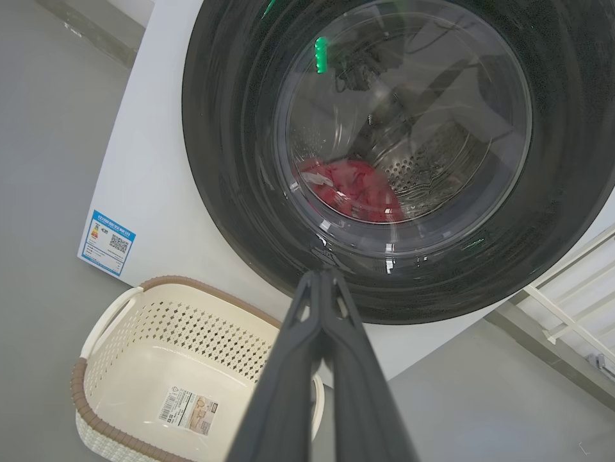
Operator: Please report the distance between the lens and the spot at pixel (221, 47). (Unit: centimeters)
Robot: 29.5 cm
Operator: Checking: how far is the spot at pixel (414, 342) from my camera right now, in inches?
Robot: 20.1 in
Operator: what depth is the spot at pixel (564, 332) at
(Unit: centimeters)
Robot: 111.5 cm
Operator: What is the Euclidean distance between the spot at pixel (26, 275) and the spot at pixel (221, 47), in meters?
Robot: 0.439 m
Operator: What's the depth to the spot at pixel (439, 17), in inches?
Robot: 11.3 in
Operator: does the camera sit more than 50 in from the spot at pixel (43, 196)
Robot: no
